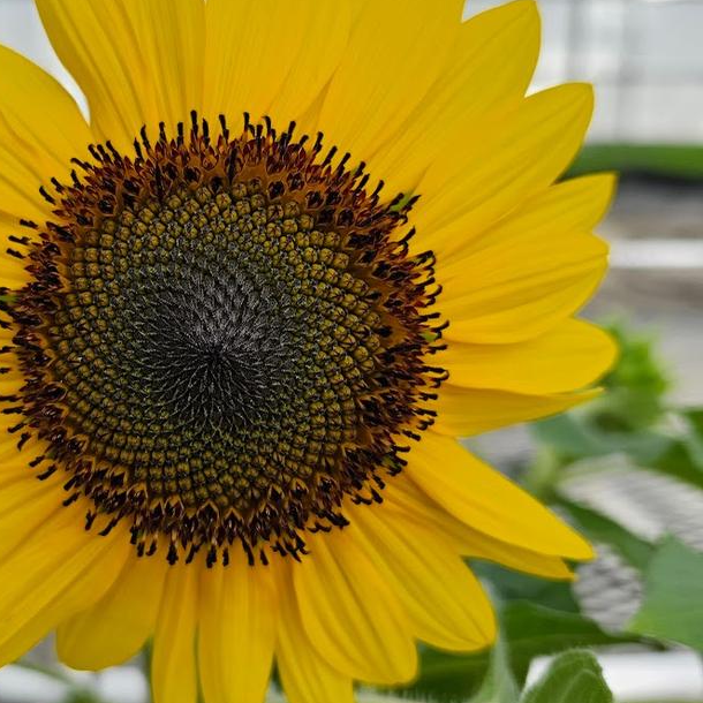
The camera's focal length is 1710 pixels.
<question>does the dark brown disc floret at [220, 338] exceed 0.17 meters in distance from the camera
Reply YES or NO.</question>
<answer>YES</answer>
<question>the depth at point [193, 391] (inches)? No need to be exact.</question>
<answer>11 inches</answer>
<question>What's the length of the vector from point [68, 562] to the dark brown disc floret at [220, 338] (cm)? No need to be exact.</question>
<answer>4 centimeters</answer>
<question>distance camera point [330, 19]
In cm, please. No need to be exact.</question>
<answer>27 centimeters</answer>
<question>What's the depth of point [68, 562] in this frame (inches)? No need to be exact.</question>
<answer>11 inches</answer>
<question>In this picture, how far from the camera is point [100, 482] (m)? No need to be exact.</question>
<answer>0.28 meters</answer>
